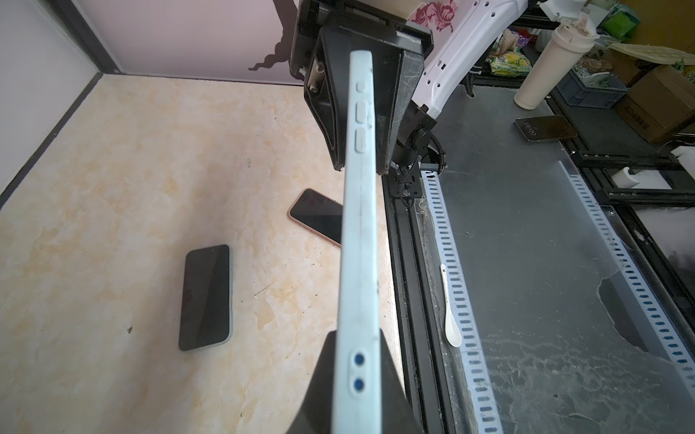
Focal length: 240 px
Query: whether point (424, 419) is farther from the viewer than the matte pale-blue phone case at pixel (359, 243)
Write 1 for yes and 0 for no.
Result: 1
Query: Please give distance of the matte pale-blue phone case at pixel (359, 243) from point (513, 93).
Result: roughly 92 cm
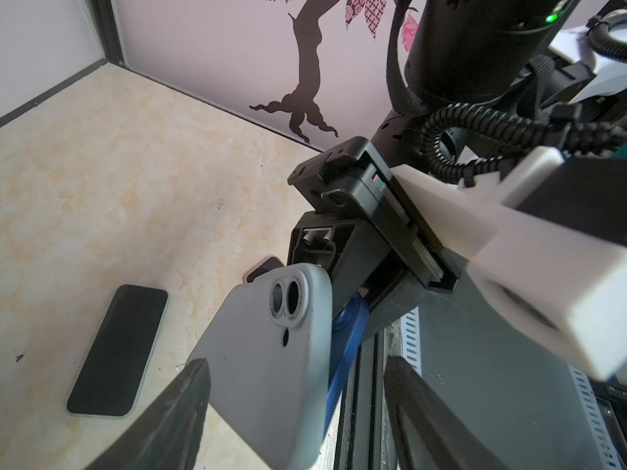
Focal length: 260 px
Query: whether point (571, 332) is farther from the viewer than point (153, 124)
Write 1 for yes and 0 for no.
Result: 0
Query: Please give distance of point (571, 332) from point (153, 124).
Result: roughly 68 cm
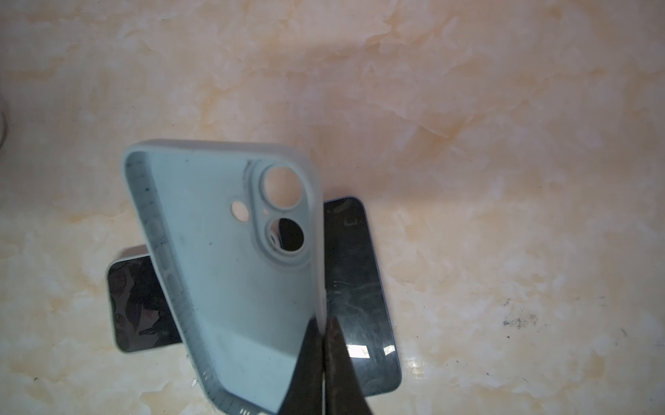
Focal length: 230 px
Query: whether the empty light-blue phone case at pixel (231, 274) is farther from the viewer than point (65, 202)
Write 1 for yes and 0 for no.
Result: 0
Query: Please give distance of point (93, 188) from the empty light-blue phone case at pixel (231, 274).
Result: roughly 20 cm
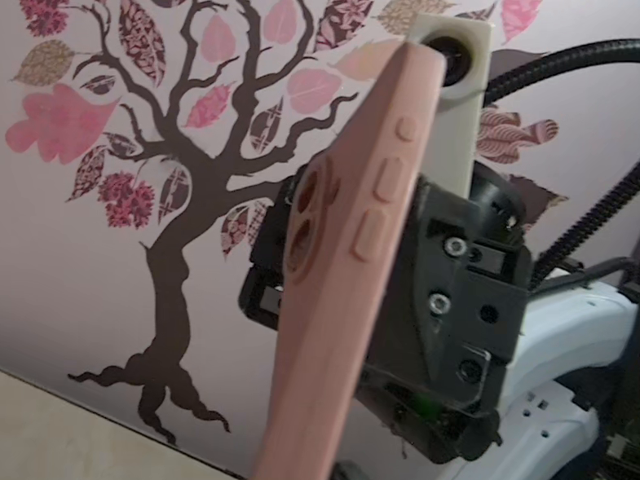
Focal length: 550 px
Query: whether point (469, 178) is farther from the viewer than point (626, 137)
Write 1 for yes and 0 for no.
Result: 0
Query: Please give distance of point (123, 11) from point (596, 122).
Result: roughly 62 cm
